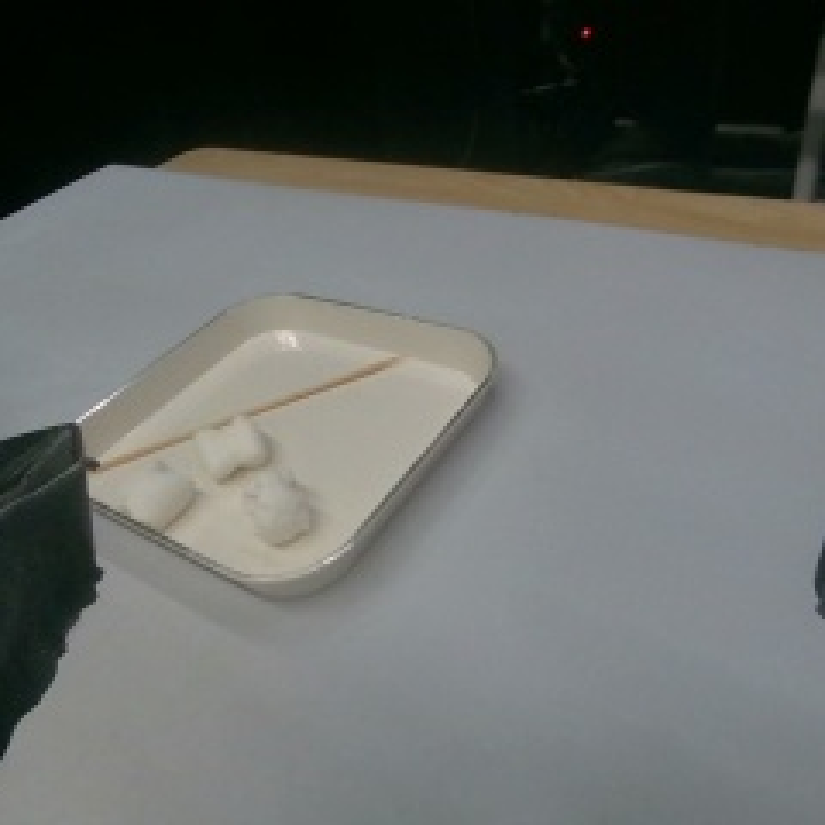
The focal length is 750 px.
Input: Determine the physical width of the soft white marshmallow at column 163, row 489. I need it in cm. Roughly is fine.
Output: Somewhere near 2 centimetres.
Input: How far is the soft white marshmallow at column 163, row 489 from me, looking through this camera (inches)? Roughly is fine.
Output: Maybe 11 inches.
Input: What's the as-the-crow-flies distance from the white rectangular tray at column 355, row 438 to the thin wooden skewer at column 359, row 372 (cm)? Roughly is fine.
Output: It comes to 4 centimetres.
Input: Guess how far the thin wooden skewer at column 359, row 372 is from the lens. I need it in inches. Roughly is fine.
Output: Around 13 inches.
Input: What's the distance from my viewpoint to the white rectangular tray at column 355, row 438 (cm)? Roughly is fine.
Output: About 31 centimetres from the camera.
